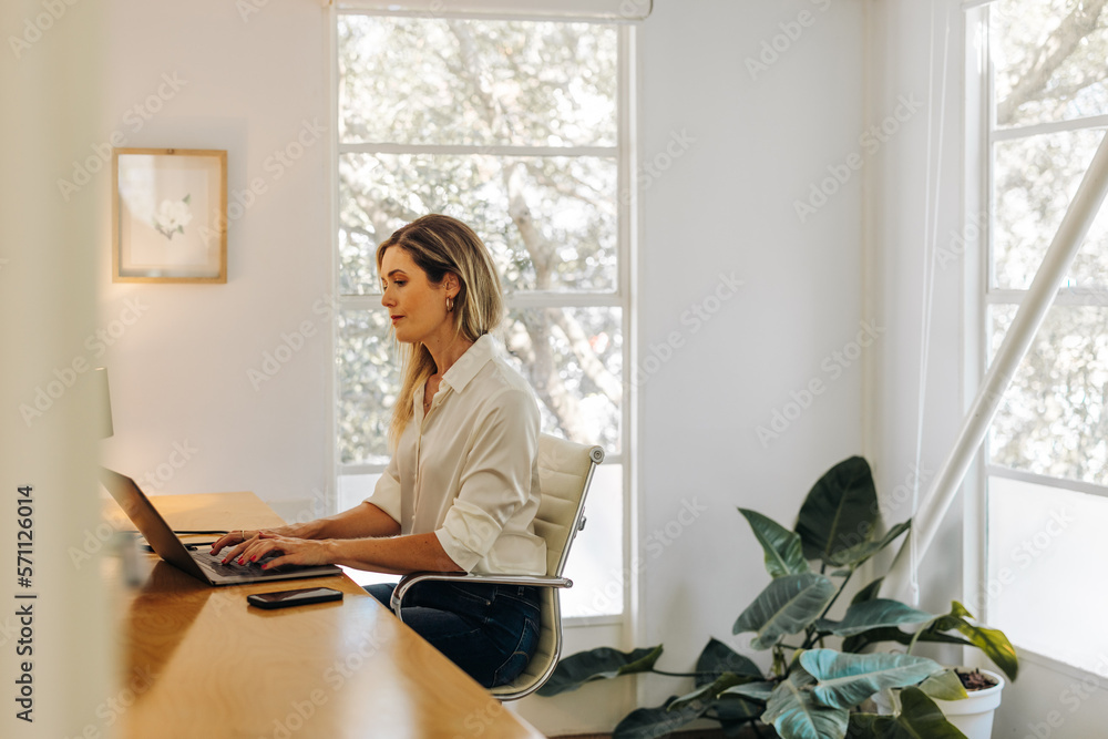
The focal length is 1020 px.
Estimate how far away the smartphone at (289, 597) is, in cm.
154.3
